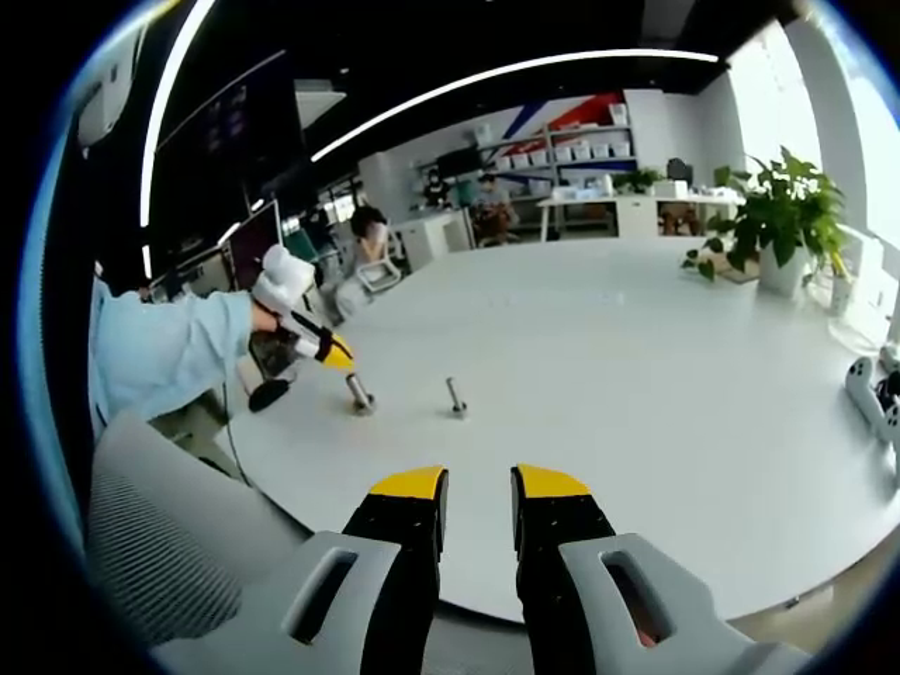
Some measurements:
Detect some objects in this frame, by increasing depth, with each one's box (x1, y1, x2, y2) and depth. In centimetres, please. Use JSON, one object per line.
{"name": "metal bolt", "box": [346, 373, 375, 415], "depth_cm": 42.0}
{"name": "black computer mouse", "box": [249, 378, 290, 412], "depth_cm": 51.8}
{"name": "black monitor", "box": [222, 201, 281, 290], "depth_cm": 74.2}
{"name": "white chair", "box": [356, 228, 402, 294], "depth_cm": 237.6}
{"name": "white desk", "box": [537, 194, 741, 242], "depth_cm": 238.3}
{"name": "green potted plant", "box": [613, 169, 662, 194], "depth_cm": 261.2}
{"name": "white storage bin", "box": [609, 104, 629, 127], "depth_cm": 356.2}
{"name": "white desk", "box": [391, 210, 471, 273], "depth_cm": 357.6}
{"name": "white storage bin", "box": [612, 142, 631, 158], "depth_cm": 383.5}
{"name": "white storage bin", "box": [574, 141, 592, 160], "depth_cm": 421.0}
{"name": "white storage bin", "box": [554, 145, 572, 162], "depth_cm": 439.4}
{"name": "white storage bin", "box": [530, 149, 548, 166], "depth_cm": 462.6}

